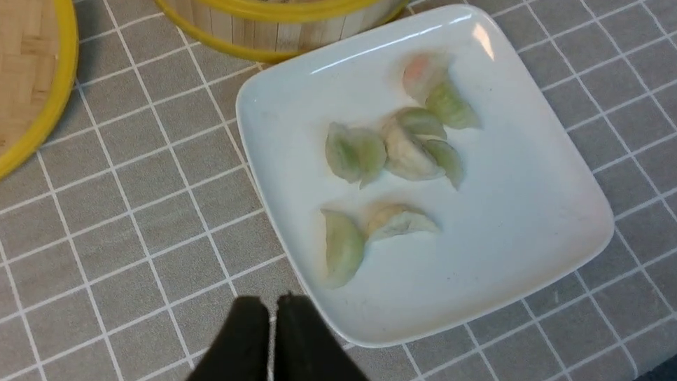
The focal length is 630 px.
What's the range from the camera to the basket seen at [264, 31]? Roughly is fine.
=> About 480 mm
In this image, is the plate seen at [526, 219] narrower than 100 mm?
=> No
How far does the camera sit from the plate seen at [526, 219]? Roughly is fine.
=> About 474 mm
